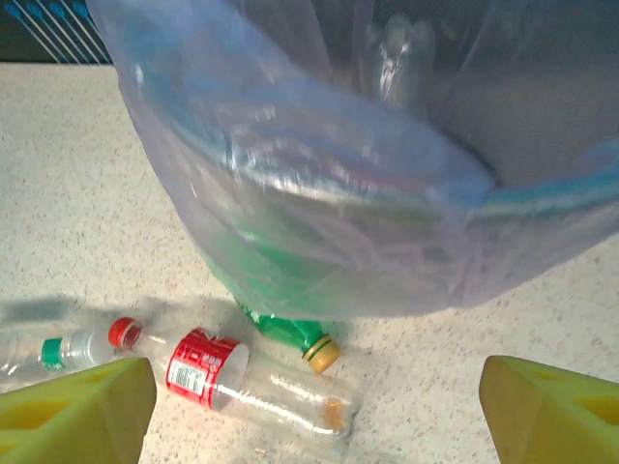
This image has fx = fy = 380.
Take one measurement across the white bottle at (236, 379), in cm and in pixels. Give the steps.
True size ≈ 23.7 cm
Edges: (112, 328), (351, 428)
Apparent size = sqrt((351 - 112)^2 + (428 - 328)^2) = 259 px
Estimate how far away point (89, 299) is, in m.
0.422
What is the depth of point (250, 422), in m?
0.337
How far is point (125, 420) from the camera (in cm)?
8.0
